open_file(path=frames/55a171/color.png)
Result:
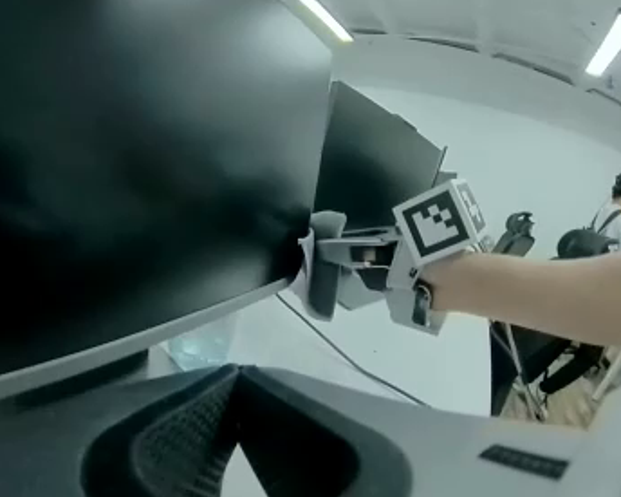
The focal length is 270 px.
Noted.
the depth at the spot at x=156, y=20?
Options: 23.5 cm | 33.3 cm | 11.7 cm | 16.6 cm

11.7 cm

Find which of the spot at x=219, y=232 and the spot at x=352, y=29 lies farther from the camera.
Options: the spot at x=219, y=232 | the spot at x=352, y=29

the spot at x=352, y=29

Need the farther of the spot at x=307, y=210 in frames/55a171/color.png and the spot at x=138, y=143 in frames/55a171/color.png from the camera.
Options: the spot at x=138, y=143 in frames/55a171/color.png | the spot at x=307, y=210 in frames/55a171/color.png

the spot at x=307, y=210 in frames/55a171/color.png

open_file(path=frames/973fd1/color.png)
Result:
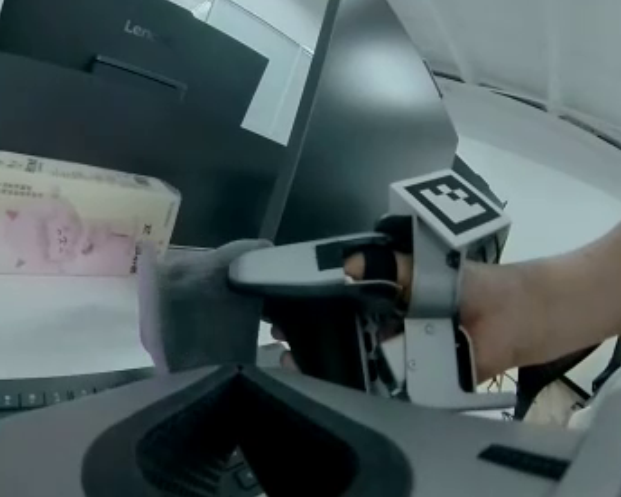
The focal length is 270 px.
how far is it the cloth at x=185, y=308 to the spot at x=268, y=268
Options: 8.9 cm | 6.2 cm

6.2 cm

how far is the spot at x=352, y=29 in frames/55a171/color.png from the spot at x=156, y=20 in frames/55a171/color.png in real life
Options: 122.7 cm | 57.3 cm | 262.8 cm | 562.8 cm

562.8 cm

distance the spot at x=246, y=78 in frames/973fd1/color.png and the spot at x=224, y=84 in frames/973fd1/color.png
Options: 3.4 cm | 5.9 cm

5.9 cm

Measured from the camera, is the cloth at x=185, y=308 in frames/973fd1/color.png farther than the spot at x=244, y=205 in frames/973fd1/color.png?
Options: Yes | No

No

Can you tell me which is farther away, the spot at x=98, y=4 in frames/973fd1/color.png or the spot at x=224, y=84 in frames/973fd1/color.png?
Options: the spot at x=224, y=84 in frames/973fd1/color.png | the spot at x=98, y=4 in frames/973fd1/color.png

the spot at x=224, y=84 in frames/973fd1/color.png

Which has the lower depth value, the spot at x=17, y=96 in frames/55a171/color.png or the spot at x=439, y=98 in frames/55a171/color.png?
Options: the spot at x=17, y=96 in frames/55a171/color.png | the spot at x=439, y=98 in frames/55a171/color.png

the spot at x=17, y=96 in frames/55a171/color.png

